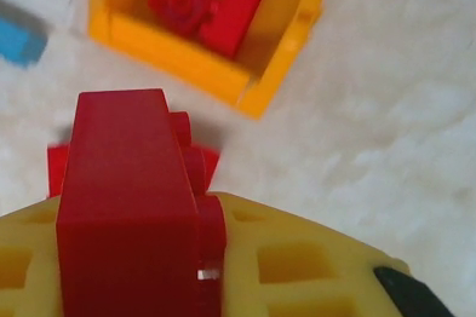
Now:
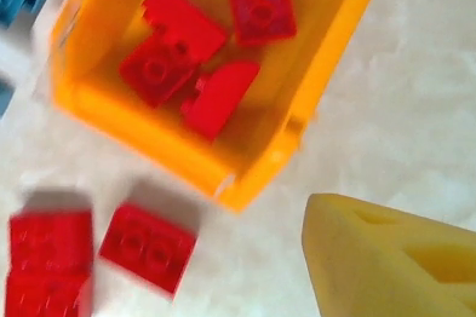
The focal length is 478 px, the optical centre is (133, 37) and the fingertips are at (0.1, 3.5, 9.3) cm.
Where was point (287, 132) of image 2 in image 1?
[299, 22]
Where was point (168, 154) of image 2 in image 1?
[195, 73]
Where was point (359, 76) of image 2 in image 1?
[356, 4]
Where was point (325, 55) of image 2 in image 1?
out of view
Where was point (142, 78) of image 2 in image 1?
[167, 10]
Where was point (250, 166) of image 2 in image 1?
[267, 63]
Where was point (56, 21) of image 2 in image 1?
out of view
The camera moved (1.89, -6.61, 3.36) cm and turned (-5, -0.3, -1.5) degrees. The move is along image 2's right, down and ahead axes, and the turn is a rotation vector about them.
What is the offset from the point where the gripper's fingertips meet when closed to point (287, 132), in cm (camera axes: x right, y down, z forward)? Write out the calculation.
Match in image 1: (299, 22)
Lens distortion: small
With the camera's turn undone = (299, 22) rotated by (5, 0.3, 1.5) degrees = (304, -16)
Disparity in y = -16 − 132 = -148 px
Pixels from centre = -16 − 37 = -53 px
Depth = (focal length × move down − pixels from centre × move ahead) ÷ disparity = (478 × (-6.61) − (-53) × 3.36) ÷ (-148) = (-3159.58 − (-178.08)) ÷ (-148) = -2981.5 ÷ (-148) = 20.1 cm
Right of the camera = (x − centre x) × depth ÷ focal length = (287 − 133) × 20.1 ÷ 478 = 6.5 cm
Down from the camera = (y − centre y) × depth ÷ focal length = (132 − 37) × 20.1 ÷ 478 = 4.0 cm
Offset = (right, down, depth) − fingertips = (6.5, 4.0, 20.1) − (0.1, 3.5, 9.3) = (6.4, 0.5, 10.8) cm
If I closed now, would that point be between the fingertips? no
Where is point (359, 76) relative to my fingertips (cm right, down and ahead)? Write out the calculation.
Match in image 1: (356, 4)
Lens distortion: small
With the camera's turn undone = (356, 4) rotated by (5, 0.3, 1.5) degrees = (363, -32)
Disparity in y = -32 − 76 = -108 px
Pixels from centre = -32 − 37 = -69 px
Depth = (focal length × move down − pixels from centre × move ahead) ÷ disparity = (478 × (-6.61) − (-69) × 3.36) ÷ (-108) = (-3159.58 − (-231.84)) ÷ (-108) = -2927.74 ÷ (-108) = 27.1 cm
Right of the camera = (x − centre x) × depth ÷ focal length = (359 − 133) × 27.1 ÷ 478 = 12.8 cm
Down from the camera = (y − centre y) × depth ÷ focal length = (76 − 37) × 27.1 ÷ 478 = 2.2 cm
Offset = (right, down, depth) − fingertips = (12.8, 2.2, 27.1) − (0.1, 3.5, 9.3) = (12.7, -1.3, 17.8) cm
If I closed now, would that point be between the fingertips? no
